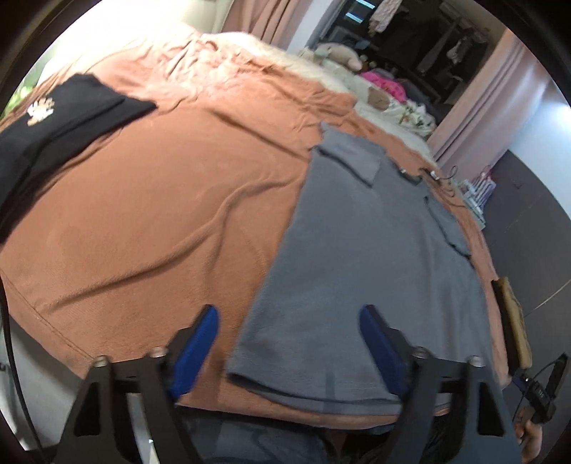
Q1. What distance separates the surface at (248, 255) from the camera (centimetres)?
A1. That's 19.3 centimetres.

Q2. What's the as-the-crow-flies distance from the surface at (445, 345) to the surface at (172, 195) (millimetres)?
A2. Around 393 millimetres.

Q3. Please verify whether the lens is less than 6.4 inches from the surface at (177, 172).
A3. no

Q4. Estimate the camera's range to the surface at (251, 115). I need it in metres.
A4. 0.398 metres, roughly.

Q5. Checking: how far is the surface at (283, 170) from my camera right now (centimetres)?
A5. It's roughly 30.3 centimetres from the lens.

